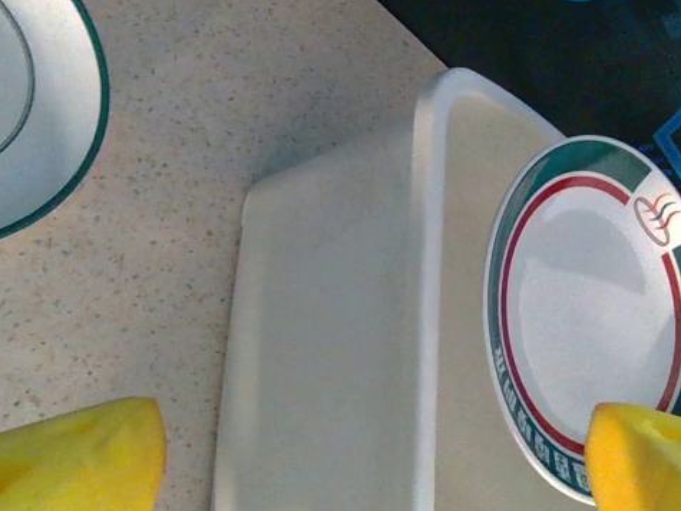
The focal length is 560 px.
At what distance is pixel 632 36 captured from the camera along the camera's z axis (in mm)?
515

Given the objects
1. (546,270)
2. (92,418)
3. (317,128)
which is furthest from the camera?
(317,128)

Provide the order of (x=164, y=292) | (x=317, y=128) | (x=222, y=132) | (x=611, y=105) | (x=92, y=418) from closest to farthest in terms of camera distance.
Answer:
(x=92, y=418) → (x=164, y=292) → (x=222, y=132) → (x=317, y=128) → (x=611, y=105)

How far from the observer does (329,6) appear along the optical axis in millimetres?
471

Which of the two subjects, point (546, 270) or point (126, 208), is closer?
point (546, 270)

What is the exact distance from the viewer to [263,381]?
326 mm

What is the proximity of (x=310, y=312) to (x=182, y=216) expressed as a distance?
117mm

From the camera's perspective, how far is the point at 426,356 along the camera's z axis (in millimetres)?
231

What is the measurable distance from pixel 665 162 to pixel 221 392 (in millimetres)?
650

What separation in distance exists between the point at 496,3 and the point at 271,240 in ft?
1.110

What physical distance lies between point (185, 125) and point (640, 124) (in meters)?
0.546

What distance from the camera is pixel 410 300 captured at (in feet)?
0.775

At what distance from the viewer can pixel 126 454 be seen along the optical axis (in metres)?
0.084

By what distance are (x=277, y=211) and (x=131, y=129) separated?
10.1 centimetres

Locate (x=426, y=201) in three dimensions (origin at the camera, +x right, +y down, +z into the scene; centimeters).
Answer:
(3.8, -2.4, 24.2)

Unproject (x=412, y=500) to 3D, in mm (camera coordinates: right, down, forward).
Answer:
(28, 95, 221)

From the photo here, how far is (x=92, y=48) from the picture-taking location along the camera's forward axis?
1.010 ft

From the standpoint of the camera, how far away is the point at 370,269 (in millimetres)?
265

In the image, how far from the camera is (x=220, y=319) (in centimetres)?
37.2

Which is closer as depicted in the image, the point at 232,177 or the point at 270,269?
the point at 270,269

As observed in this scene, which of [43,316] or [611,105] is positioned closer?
[43,316]

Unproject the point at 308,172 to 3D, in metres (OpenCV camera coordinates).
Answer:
(-0.018, -0.048, 0.324)

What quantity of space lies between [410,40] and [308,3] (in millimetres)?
139
